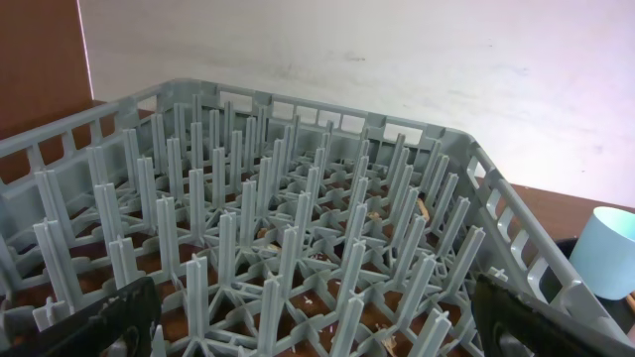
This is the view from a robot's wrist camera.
the small light blue cup at pixel [602, 254] fingertip range (centimeters): 39.6
